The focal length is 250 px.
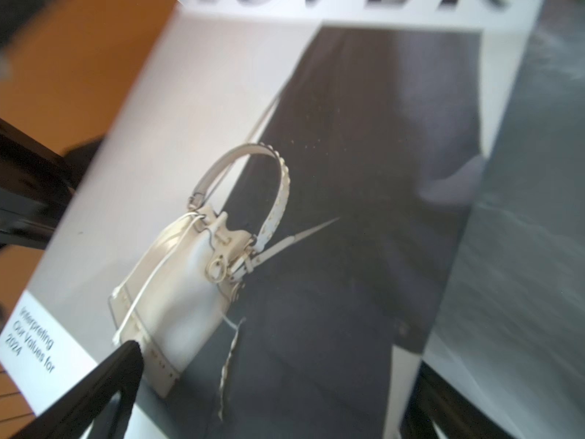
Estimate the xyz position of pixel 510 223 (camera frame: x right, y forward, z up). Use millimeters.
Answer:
(100, 129, -1)

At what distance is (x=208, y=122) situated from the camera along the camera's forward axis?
4.98 inches

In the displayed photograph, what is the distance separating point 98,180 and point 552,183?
0.231m

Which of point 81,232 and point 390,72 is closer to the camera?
point 390,72

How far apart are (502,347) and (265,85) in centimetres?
15.6

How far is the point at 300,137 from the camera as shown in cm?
10.9

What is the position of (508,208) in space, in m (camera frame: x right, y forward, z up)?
(0.100, 0.130, 0.005)

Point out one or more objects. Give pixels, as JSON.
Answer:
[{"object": "cover", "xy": [298, 190]}]

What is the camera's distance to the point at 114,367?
2.89 inches

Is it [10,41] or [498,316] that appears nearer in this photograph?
[10,41]

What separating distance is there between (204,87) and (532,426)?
209 mm

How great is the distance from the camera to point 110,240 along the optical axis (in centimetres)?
12.3

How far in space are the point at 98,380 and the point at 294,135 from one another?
107 millimetres

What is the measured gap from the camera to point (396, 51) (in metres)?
0.102

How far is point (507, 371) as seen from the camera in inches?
4.77

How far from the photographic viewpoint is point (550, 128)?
0.409 feet

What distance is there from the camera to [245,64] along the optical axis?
0.129 metres

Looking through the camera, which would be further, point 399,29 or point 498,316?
point 498,316
